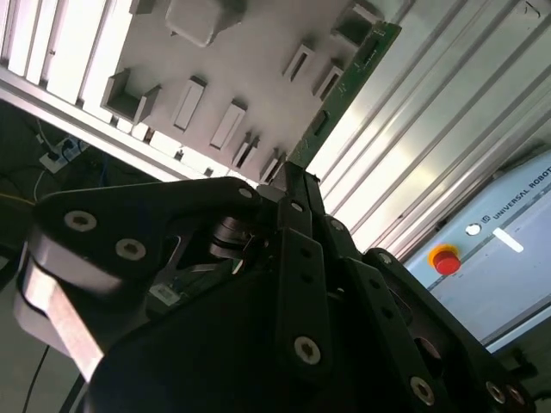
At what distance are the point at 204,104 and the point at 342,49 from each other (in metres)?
0.150

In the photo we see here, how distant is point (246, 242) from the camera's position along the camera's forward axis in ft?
0.382

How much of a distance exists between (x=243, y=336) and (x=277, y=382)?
1.1 cm

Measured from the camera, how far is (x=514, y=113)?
1.187ft

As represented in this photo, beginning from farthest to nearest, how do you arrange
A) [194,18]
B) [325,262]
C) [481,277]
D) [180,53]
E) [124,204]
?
[481,277], [180,53], [194,18], [325,262], [124,204]

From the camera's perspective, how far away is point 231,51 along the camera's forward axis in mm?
333

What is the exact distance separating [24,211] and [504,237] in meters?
1.716

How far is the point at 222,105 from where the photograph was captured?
361 millimetres

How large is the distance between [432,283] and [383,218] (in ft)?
0.366

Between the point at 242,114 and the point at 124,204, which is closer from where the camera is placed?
the point at 124,204

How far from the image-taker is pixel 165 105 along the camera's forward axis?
36.3 centimetres

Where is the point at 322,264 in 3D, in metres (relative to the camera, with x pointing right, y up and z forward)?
(0.013, -0.017, 0.095)

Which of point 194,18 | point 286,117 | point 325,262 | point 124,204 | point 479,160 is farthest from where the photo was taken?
point 479,160

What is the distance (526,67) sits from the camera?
33.7 centimetres

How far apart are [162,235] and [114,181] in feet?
4.635

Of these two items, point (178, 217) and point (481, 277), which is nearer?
point (178, 217)

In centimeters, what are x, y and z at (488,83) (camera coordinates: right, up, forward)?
(22.1, 12.4, 34.7)

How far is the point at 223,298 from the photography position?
0.077 m

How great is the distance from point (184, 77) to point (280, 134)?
0.378 feet

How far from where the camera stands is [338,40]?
0.296 meters

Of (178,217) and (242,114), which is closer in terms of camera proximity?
(178,217)

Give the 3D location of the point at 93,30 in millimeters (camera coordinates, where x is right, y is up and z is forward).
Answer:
(-179, 172, 334)

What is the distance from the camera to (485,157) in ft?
1.279
